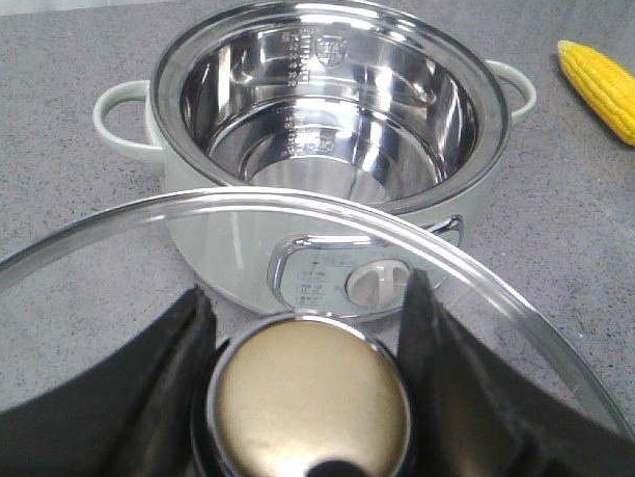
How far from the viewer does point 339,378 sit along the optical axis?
99 millimetres

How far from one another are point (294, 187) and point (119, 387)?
0.369m

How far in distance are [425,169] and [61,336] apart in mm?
293

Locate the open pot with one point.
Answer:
(328,125)

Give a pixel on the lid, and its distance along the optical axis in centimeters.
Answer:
[308,405], 9.4 centimeters

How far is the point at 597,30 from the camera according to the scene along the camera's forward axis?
0.693m

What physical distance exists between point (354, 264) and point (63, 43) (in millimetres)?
490

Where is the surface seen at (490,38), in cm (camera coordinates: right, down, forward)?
(22.5, -26.0, 65.7)

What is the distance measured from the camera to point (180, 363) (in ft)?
0.305

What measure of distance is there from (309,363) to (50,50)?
60.4 cm

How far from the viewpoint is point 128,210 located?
174 mm

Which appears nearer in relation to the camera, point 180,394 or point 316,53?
point 180,394

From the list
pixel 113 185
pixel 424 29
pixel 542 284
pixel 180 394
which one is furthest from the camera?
pixel 113 185

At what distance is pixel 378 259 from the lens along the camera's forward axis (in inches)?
11.14

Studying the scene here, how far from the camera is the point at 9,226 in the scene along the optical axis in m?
0.411

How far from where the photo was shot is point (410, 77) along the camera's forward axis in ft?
1.329

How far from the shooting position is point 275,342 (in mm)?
103

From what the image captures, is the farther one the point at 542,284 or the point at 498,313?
the point at 542,284

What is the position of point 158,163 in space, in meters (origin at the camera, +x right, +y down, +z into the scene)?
(-0.098, -0.046, 0.311)
